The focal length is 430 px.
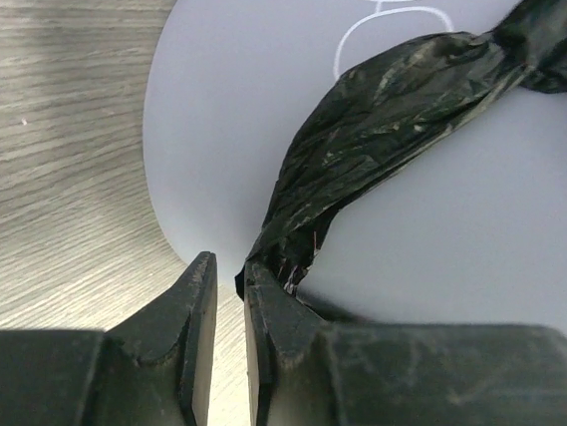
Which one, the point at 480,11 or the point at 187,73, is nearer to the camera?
the point at 480,11

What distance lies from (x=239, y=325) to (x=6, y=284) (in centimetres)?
17.4

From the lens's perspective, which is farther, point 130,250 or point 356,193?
point 130,250

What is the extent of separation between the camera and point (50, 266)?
0.158 metres

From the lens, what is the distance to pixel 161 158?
166mm

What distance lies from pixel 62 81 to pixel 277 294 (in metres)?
0.111

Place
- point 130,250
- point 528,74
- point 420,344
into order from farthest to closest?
point 130,250
point 528,74
point 420,344

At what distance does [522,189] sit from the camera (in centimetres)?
10.2

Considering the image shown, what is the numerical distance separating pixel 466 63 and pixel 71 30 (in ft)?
0.424

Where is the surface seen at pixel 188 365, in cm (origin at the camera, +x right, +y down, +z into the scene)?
(-1.6, 2.6, 7.2)

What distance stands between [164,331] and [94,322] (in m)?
0.123

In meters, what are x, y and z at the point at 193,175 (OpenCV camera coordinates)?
(-0.034, -0.014, 0.157)

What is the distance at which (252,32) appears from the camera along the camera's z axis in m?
0.144

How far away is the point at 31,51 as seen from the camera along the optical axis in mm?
135

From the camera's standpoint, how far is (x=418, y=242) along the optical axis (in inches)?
4.46

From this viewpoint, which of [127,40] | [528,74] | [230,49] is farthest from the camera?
[127,40]

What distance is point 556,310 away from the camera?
10.1 centimetres

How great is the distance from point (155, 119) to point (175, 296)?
9.0 cm

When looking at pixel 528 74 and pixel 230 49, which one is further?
pixel 230 49

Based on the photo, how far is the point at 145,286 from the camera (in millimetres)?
207

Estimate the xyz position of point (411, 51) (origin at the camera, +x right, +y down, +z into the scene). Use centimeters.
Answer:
(3.1, -3.9, 10.9)

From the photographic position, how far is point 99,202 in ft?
0.565

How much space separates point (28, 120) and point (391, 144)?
0.119 metres
